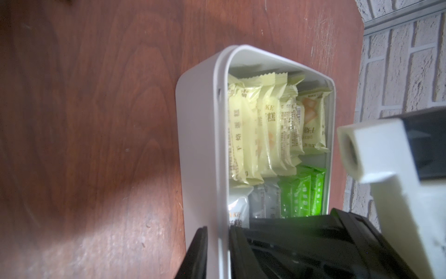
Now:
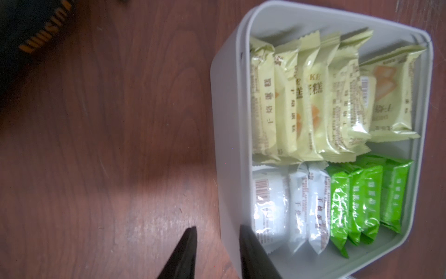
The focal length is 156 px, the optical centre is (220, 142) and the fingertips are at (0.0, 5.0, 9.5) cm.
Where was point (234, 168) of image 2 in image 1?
[211, 196]
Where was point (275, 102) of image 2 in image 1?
[242, 130]
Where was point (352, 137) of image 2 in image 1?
[292, 153]
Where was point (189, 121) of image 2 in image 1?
[153, 144]
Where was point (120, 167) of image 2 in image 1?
[59, 209]
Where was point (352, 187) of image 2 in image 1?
[293, 194]
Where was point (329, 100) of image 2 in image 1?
[279, 126]
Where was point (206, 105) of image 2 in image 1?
[171, 126]
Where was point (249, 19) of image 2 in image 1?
[227, 58]
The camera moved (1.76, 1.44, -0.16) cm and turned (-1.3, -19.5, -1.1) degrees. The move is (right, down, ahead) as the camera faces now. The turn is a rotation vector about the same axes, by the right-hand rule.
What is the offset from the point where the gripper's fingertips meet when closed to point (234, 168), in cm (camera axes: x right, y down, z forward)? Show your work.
Match in image 1: (211, 196)
Lens distortion: small
Without the rotation = (211, 196) rotated by (1.3, 19.5, 1.1) degrees = (264, 194)
Disparity in x = 264 - 234 = 30 px
Pixels from centre = 264 - 220 = 44 px
Depth = (focal length * move right - pixels from centre * move ahead) / disparity = (156 * 1.76 - 44 * (-0.16)) / 30 = (274.56 - (-7.04)) / 30 = 281.6 / 30 = 9.4 cm
Right of the camera = (x - centre x) * depth / focal length = (234 - 220) * 9.4 / 156 = 0.8 cm
Down from the camera = (y - centre y) * depth / focal length = (168 - 142) * 9.4 / 156 = 1.6 cm
Offset = (right, down, depth) - fingertips = (0.8, 1.6, 9.4) - (0.0, 5.0, 9.5) = (0.8, -3.4, -0.1) cm
Would closing now pinch that exact spot? no
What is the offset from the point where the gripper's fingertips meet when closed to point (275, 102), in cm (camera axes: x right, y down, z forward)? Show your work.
Match in image 1: (242, 130)
Lens distortion: small
Without the rotation = (242, 130) rotated by (1.3, 19.5, 1.1) degrees = (302, 126)
Disparity in x = 302 - 275 = 27 px
Pixels from centre = 302 - 220 = 82 px
Depth = (focal length * move right - pixels from centre * move ahead) / disparity = (156 * 1.76 - 82 * (-0.16)) / 27 = (274.56 - (-13.12)) / 27 = 287.68 / 27 = 10.7 cm
Right of the camera: about 3.8 cm
Down from the camera: about -2.5 cm
Offset = (right, down, depth) - fingertips = (3.8, -2.5, 10.7) - (0.0, 5.0, 9.5) = (3.8, -7.5, 1.2) cm
Would closing now pinch that exact spot? no
